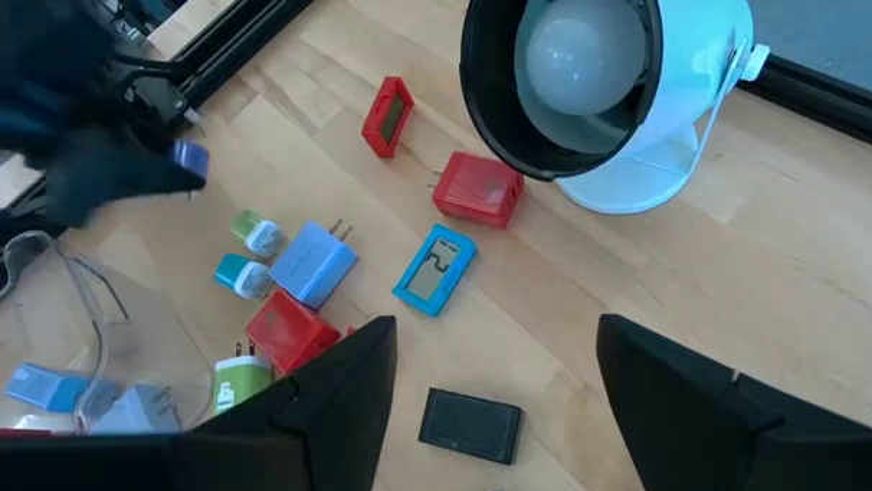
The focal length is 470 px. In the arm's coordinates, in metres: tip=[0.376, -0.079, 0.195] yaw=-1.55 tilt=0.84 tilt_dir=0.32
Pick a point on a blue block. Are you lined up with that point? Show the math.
Blue block: pixel (318, 258)
Where the gripper would land, going straight down: (578, 422)
Error right in the picture ≈ -0.184 m
Error up in the picture ≈ 0.122 m
Picture right, in the arm's axes = (cos(yaw), sin(yaw)) = (cos(-1.55), sin(-1.55)) = (0.021, -1.000)
Picture up, in the arm's axes = (-sin(yaw), cos(yaw)) = (1.000, 0.021)
Move = error right × picture right + error up × picture up = -0.184 × (0.021, -1.000) + 0.122 × (1.000, 0.021) = (0.118, 0.187) m
Target = tip + move = (0.376, -0.079) + (0.118, 0.187) = (0.494, 0.108) m
Distance to move = √(0.118² + 0.187²) = 0.221 m
Lined up (within 0.02 m)? 0.221 ≥ 0.02, so no
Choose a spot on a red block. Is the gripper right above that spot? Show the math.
Red block: pixel (481, 186)
Where the gripper would land, going straight down: (578, 422)
Error right in the picture ≈ -0.053 m
Error up in the picture ≈ 0.164 m
Picture right, in the arm's axes = (cos(yaw), sin(yaw)) = (cos(-1.55), sin(-1.55)) = (0.021, -1.000)
Picture up, in the arm's axes = (-sin(yaw), cos(yaw)) = (1.000, 0.021)
Move = error right × picture right + error up × picture up = -0.053 × (0.021, -1.000) + 0.164 × (1.000, 0.021) = (0.163, 0.056) m
Target = tip + move = (0.376, -0.079) + (0.163, 0.056) = (0.539, -0.023) m
Distance to move = √(0.163² + 0.056²) = 0.172 m
Lined up (within 0.02 m)? 0.172 ≥ 0.02, so no
